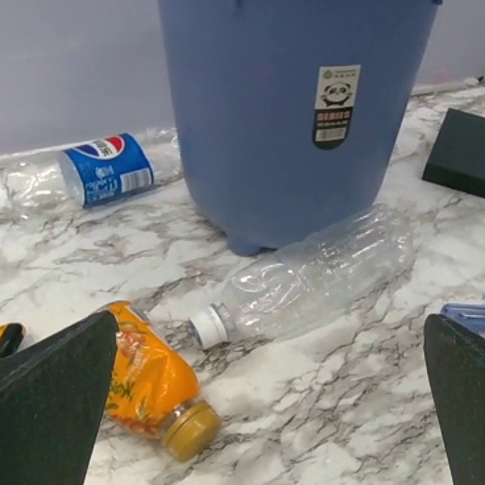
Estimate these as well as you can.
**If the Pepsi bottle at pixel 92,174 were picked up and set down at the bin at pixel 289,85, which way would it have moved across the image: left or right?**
right

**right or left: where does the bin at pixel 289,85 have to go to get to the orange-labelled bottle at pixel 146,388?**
left

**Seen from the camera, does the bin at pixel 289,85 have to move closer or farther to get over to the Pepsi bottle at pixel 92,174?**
farther

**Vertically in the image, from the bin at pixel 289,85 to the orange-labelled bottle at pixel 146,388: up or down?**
down

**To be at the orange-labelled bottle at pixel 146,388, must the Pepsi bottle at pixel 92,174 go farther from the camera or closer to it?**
closer

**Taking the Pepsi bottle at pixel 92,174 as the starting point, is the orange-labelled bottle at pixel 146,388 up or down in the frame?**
down

